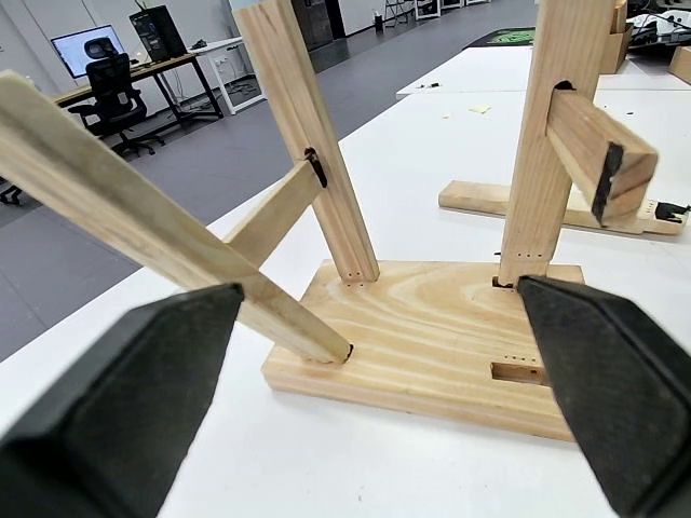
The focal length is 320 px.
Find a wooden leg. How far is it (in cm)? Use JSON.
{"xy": [267, 24], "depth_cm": 17.0}
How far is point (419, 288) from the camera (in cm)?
27.2
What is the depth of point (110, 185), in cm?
10.6
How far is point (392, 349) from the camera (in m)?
0.232
